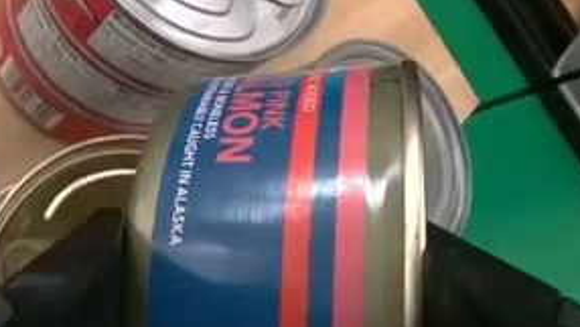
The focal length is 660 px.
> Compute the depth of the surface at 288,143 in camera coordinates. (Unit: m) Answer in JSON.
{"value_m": 0.099}
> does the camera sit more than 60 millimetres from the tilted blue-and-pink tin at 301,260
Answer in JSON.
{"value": true}
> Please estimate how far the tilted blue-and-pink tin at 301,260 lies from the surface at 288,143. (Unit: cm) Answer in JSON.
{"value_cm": 1.8}
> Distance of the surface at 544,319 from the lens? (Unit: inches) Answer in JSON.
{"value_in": 2.9}
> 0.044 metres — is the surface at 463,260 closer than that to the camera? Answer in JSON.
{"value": false}
